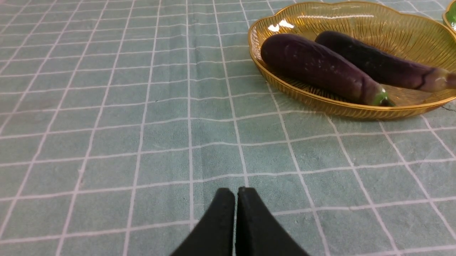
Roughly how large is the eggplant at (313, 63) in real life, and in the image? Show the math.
True size ≈ 14.2 cm
Endpoints: (262, 44), (386, 91)
Size in the image = √((386 − 262)² + (91 − 44)²) = 133 px
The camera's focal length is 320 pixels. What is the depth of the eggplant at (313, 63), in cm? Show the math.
Depth = focal length × true size / size in the image = 320 × 14.2 / 133 = 34.2 cm
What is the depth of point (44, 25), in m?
0.506
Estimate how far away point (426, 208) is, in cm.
24.7
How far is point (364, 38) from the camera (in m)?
0.442
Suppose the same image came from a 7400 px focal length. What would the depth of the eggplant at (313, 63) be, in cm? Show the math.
Depth = focal length × true size / size in the image = 7400 × 14.2 / 133 = 790.1 cm
